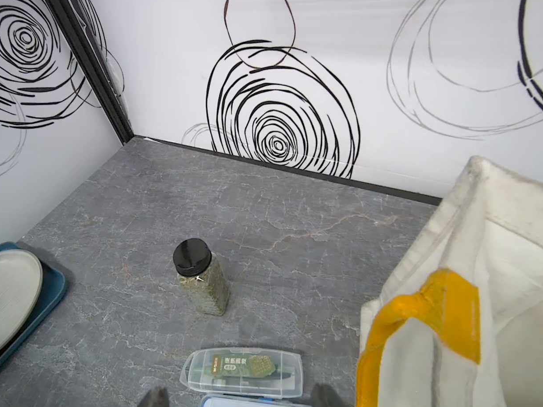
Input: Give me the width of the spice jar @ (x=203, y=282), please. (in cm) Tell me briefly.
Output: The real width of the spice jar @ (x=203, y=282) is roughly 5.0 cm.
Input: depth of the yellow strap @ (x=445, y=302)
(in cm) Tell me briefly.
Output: Measured from the camera, the yellow strap @ (x=445, y=302) is 14.8 cm away.
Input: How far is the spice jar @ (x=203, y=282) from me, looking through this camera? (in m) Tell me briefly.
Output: The distance between the lens and the spice jar @ (x=203, y=282) is 0.340 m.
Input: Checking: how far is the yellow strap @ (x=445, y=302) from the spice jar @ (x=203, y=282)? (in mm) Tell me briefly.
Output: The estimated distance from the spice jar @ (x=203, y=282) to the yellow strap @ (x=445, y=302) is 241 mm.
